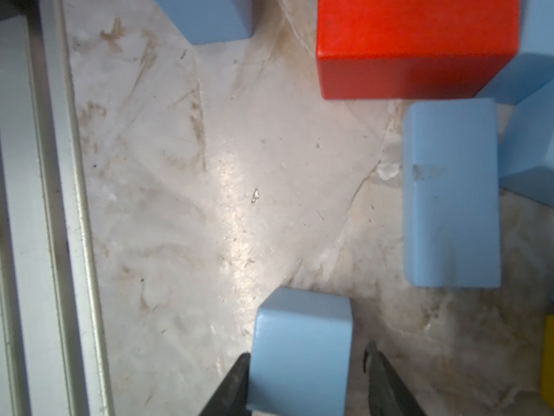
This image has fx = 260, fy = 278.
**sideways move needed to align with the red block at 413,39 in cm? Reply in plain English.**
Roughly 2.9 centimetres to the right.

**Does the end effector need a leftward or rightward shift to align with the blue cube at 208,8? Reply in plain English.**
The answer is left.

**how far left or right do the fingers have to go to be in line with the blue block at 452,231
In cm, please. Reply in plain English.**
That's 4.7 centimetres to the right.

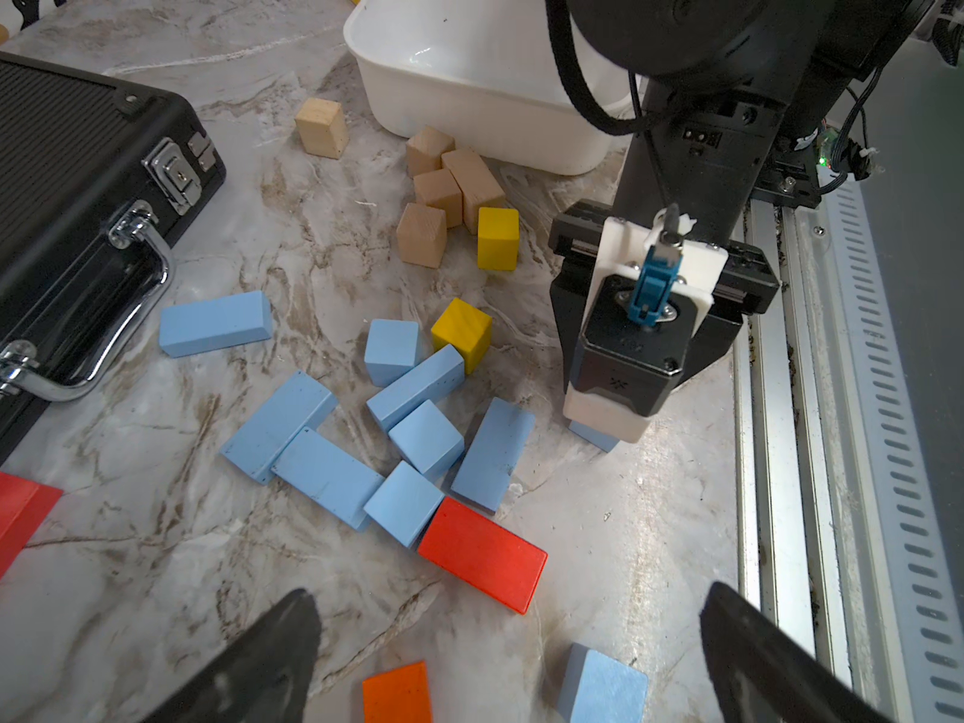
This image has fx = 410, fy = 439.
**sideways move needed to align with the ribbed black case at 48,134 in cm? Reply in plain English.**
Roughly 28.9 centimetres to the left.

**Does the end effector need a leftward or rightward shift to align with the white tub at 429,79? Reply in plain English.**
The answer is left.

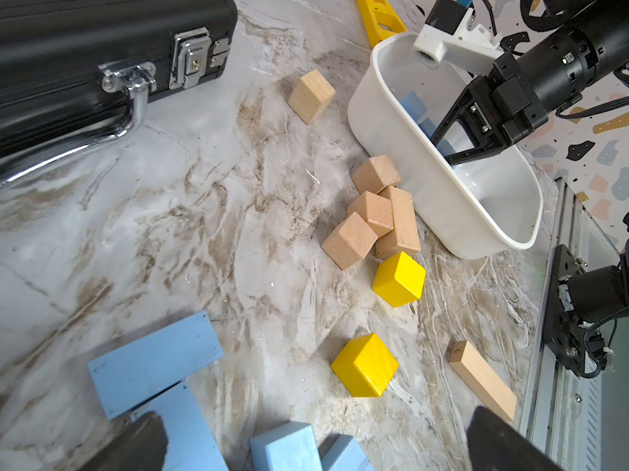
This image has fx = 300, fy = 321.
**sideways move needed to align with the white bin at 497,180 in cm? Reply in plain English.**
Roughly 24.1 centimetres to the right.

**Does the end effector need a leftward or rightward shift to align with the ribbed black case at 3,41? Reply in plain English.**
The answer is left.

